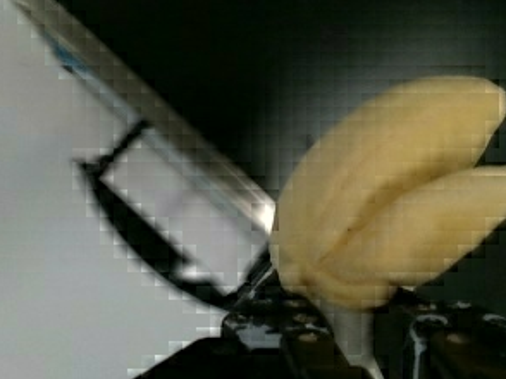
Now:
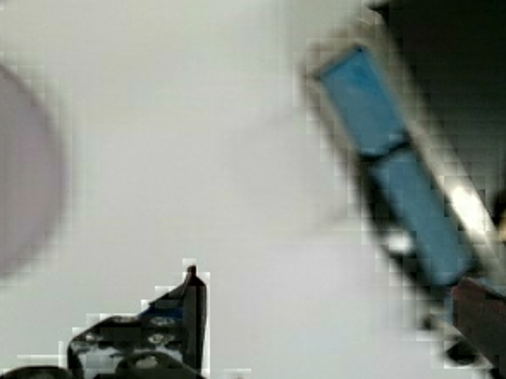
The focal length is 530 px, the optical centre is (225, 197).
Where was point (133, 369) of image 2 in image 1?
on the gripper
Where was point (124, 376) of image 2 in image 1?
on the gripper
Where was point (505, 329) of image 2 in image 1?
on the gripper
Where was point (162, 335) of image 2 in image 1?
on the gripper
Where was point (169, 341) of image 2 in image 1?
on the gripper
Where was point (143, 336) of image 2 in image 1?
on the gripper
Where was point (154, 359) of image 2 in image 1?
on the gripper
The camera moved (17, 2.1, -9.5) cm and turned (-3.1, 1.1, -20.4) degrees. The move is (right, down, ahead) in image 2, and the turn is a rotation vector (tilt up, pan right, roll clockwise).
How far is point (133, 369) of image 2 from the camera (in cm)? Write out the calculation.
Same point in image 1: it moves with the camera, so can't triangulate
Depth by eye ≈ 9.9 cm
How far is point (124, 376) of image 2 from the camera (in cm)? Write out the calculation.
Same point in image 1: it moves with the camera, so can't triangulate
Depth by eye ≈ 9.8 cm
